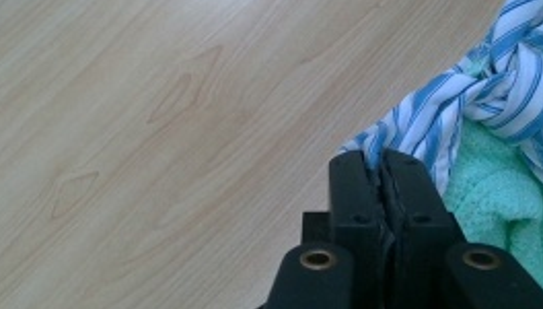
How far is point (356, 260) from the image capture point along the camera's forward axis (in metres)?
0.076

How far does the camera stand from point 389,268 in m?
0.081

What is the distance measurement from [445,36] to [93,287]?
22.1 centimetres

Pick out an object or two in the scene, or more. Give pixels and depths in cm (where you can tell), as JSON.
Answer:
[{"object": "knot", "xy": [507, 87], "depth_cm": 9.4}, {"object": "striped tie", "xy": [424, 118]}]

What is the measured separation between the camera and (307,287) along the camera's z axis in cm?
6.4

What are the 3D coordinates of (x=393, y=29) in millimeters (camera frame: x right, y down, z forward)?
(70, -70, 247)

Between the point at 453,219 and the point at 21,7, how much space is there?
1.101ft

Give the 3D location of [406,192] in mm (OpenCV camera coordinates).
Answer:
(25, 7, 80)

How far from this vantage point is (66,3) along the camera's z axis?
0.314 m

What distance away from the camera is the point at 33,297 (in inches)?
8.87

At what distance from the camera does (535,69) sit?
93 mm

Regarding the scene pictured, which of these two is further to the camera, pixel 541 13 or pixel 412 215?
pixel 541 13

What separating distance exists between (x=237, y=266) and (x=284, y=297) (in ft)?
0.490

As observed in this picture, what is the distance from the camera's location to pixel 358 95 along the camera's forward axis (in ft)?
0.765

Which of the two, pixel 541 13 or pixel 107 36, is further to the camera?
pixel 107 36

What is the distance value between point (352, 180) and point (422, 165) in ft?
0.049

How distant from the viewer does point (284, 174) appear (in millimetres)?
223

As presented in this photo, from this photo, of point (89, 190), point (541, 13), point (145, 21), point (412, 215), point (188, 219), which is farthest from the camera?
point (145, 21)
